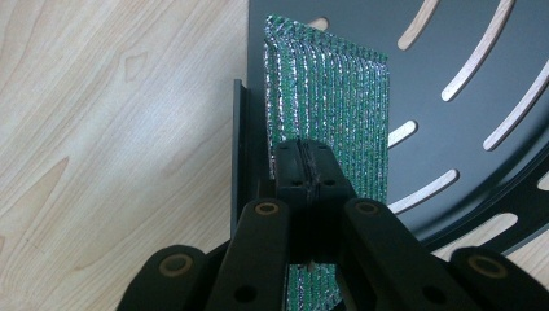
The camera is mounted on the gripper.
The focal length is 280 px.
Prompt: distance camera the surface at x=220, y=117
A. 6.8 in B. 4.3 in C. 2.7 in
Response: A

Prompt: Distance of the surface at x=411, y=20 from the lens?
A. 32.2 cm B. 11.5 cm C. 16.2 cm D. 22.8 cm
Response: C

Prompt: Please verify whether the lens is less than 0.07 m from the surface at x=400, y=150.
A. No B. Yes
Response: A

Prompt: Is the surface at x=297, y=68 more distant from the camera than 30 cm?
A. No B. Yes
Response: A

